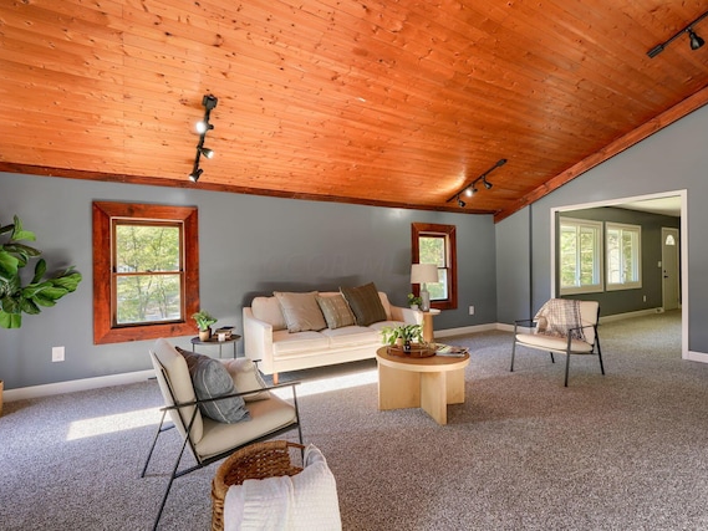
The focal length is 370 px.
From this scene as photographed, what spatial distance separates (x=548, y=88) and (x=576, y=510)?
12.5ft

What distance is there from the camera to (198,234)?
4.30 meters

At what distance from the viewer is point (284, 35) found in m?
2.72

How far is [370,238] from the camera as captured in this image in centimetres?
559

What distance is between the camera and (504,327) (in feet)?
22.1

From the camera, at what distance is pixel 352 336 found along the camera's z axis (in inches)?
165

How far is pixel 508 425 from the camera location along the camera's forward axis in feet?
9.34

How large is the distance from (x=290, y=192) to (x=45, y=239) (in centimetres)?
265

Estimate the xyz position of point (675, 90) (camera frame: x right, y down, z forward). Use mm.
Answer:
(3749, -2051, 4463)

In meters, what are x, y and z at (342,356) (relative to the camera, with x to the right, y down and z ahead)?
(-0.13, 1.01, 4.13)

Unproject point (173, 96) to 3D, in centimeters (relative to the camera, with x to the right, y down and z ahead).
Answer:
(-148, -139, 301)

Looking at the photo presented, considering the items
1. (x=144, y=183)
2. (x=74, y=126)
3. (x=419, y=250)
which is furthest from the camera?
(x=419, y=250)

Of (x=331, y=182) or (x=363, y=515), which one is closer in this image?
(x=363, y=515)

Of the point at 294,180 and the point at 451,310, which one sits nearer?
the point at 294,180

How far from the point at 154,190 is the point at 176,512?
131 inches

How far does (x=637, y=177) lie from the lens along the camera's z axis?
518cm

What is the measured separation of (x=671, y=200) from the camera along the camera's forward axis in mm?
6588

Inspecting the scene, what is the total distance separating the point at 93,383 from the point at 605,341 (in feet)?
22.5

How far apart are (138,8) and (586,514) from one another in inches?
151

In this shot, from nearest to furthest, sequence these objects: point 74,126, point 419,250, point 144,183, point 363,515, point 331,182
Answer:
point 363,515, point 74,126, point 144,183, point 331,182, point 419,250

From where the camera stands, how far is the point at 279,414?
2.04m

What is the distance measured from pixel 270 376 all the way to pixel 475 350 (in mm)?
2860

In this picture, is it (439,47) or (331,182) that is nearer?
(439,47)
